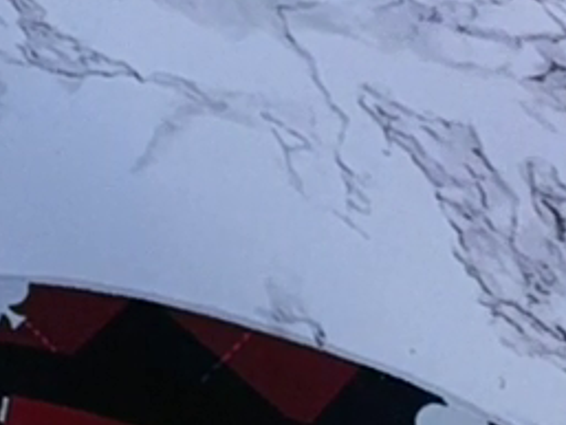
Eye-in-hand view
Tell which is farther away: the point at column 86, row 333 or the point at column 479, row 100. Return JSON. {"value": "point at column 479, row 100"}
What's the z-distance of the point at column 254, row 164 from the camera in centimetres? Return JSON. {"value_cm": 16.4}
Camera-to-point at column 283, row 417 range in centimetres? Return JSON. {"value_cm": 13.4}
How far is the point at column 560, row 377 from where the picture was taken in centimetres? Return JSON. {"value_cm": 14.3}
What's the camera depth reading for the point at column 551, row 327 in centimetres? Return JSON. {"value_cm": 14.9}
